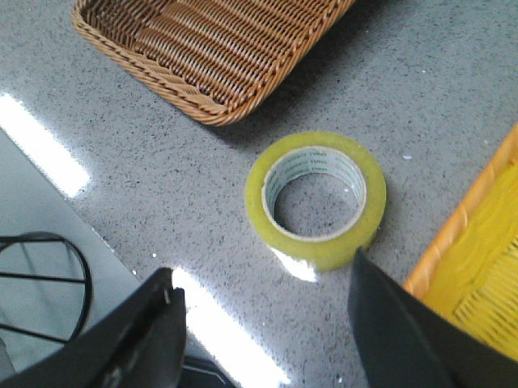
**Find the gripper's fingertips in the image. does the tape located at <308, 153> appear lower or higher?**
Higher

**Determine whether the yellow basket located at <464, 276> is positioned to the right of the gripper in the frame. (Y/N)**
Y

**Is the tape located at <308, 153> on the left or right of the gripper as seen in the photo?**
Right

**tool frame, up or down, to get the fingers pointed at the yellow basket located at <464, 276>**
Down

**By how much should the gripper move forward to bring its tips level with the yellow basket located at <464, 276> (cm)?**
13.9 cm

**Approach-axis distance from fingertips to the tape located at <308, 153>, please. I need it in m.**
0.226 m

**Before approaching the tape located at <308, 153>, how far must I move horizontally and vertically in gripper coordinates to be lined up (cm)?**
Right by 4.0 cm; down by 2.2 cm

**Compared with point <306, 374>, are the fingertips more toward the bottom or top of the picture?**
Top

